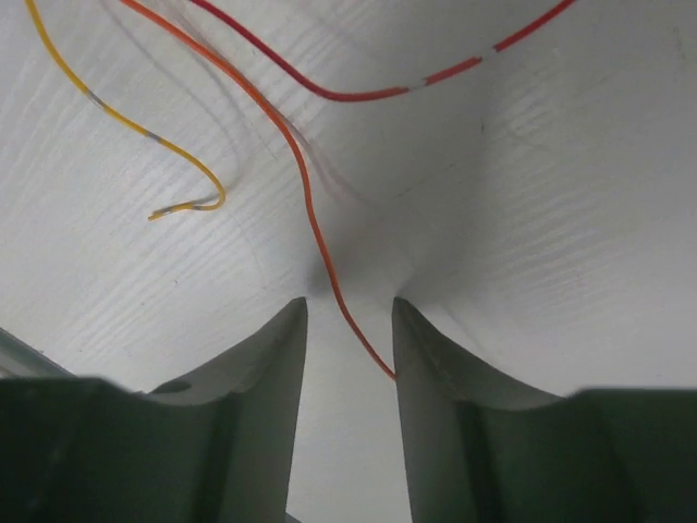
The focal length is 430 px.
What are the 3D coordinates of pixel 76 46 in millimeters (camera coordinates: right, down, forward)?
(-73, -56, 111)

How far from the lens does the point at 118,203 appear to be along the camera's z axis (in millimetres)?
140

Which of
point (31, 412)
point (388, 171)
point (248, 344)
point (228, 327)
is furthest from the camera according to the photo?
point (228, 327)

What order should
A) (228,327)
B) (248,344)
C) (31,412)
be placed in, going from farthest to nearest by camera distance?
(228,327) → (248,344) → (31,412)

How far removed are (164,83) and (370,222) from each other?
7.0 centimetres

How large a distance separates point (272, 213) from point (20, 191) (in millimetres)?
88

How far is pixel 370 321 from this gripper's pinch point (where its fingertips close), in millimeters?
14

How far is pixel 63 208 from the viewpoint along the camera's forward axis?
14.5 centimetres

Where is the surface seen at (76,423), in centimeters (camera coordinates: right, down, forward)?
(-2.2, 1.3, 3.3)

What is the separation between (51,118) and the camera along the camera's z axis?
0.410 ft

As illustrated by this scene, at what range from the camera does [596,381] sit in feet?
0.54

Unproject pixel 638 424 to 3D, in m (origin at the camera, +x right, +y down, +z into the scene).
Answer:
(0.022, 0.012, 0.032)

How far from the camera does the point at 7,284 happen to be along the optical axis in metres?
0.17

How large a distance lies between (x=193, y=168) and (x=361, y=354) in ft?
0.31

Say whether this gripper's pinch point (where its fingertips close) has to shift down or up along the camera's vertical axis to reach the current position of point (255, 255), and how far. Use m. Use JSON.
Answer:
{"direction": "up", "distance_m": 0.020}

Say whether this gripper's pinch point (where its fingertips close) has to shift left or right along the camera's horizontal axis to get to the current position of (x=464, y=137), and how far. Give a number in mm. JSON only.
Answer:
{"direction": "right", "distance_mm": 31}

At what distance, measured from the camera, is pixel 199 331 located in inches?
6.88

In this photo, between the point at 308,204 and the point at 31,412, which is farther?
the point at 308,204

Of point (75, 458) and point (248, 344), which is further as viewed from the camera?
point (248, 344)

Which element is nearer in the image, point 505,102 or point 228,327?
point 505,102

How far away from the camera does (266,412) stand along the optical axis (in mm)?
84

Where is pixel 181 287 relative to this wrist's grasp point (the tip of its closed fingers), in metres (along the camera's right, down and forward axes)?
(-0.063, -0.008, 0.011)

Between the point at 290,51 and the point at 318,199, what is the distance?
0.04 m

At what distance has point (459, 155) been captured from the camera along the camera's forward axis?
0.12m

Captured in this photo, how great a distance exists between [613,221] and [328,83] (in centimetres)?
9.0

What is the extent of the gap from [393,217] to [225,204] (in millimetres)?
53

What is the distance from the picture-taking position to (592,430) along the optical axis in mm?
33
